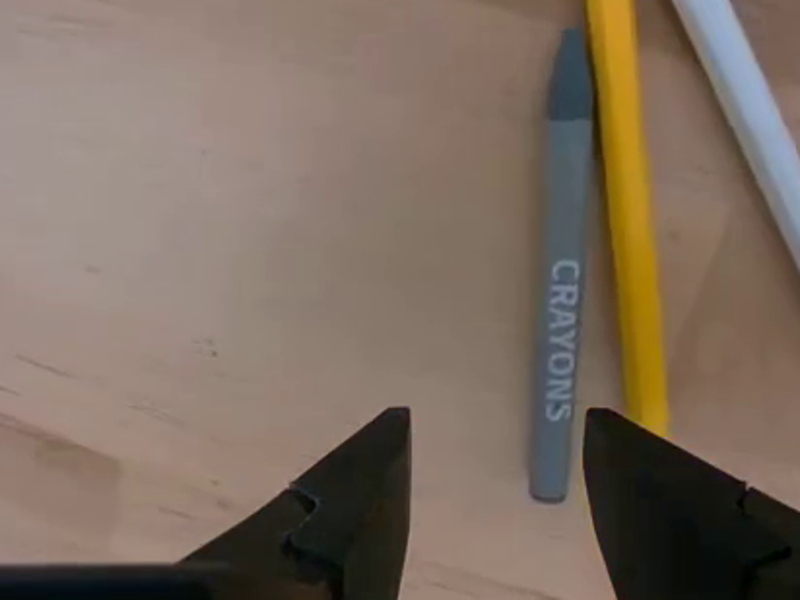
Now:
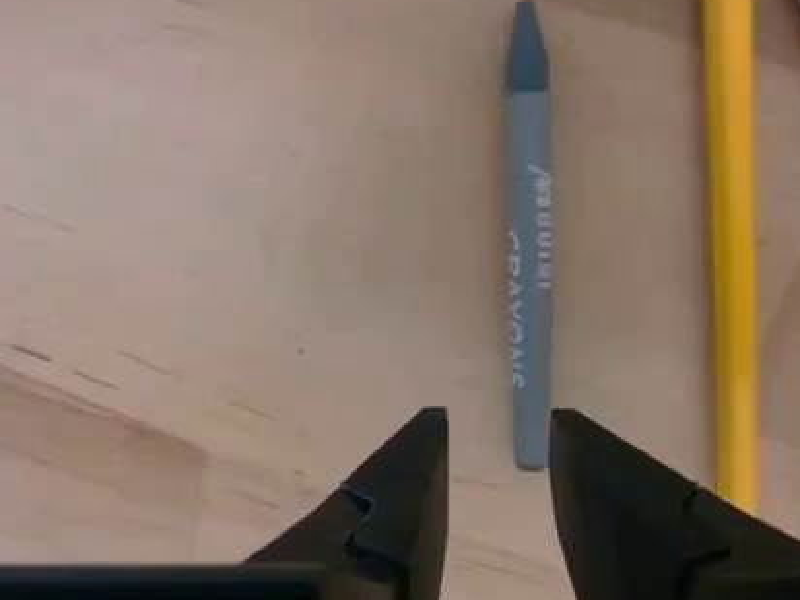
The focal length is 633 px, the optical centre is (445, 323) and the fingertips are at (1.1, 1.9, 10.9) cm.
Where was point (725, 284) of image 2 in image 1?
[627, 288]
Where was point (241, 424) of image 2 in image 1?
[163, 435]
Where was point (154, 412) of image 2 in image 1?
[61, 421]
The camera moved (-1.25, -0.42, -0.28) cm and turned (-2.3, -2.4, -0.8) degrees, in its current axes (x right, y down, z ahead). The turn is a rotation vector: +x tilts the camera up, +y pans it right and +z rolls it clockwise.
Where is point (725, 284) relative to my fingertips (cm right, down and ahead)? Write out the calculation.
Match in image 1: (627, 288)
Lens distortion: small
Without the rotation = (627, 288) rotated by (2.3, 2.4, 0.8) degrees = (657, 265)
Parallax in x = 657 − 725 = -68 px
Pixels from centre = 657 − 445 = 212 px
Depth = (focal length × move right − pixels from centre × move ahead) / parallax = (633 × (-1.25) − 212 × (-0.28)) / (-68) = (-791.25 − (-59.36)) / (-68) = -731.89 / (-68) = 10.8 cm
Right of the camera = (x − centre x) × depth / focal length = (725 − 445) × 10.8 / 633 = 4.8 cm
Down from the camera = (y − centre y) × depth / focal length = (284 − 323) × 10.8 / 633 = -0.7 cm
Offset = (right, down, depth) − fingertips = (4.8, -0.7, 10.8) − (1.1, 1.9, 10.9) = (3.7, -2.6, -0.1) cm
Would the fingertips close on that exact spot? no
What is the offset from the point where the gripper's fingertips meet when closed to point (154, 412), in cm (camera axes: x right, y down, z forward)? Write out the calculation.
Match in image 1: (61, 421)
Lens distortion: small
Without the rotation = (61, 421) rotated by (2.3, 2.4, 0.8) degrees = (97, 388)
Parallax in x = 97 − 154 = -57 px
Pixels from centre = 97 − 445 = -348 px
Depth = (focal length × move right − pixels from centre × move ahead) / parallax = (633 × (-1.25) − (-348) × (-0.28)) / (-57) = (-791.25 − 97.44) / (-57) = -888.69 / (-57) = 15.6 cm
Right of the camera = (x − centre x) × depth / focal length = (154 − 445) × 15.6 / 633 = -7.2 cm
Down from the camera = (y − centre y) × depth / focal length = (412 − 323) × 15.6 / 633 = 2.2 cm
Offset = (right, down, depth) − fingertips = (-7.2, 2.2, 15.6) − (1.1, 1.9, 10.9) = (-8.3, 0.3, 4.7) cm
Would the fingertips close on that exact spot? no
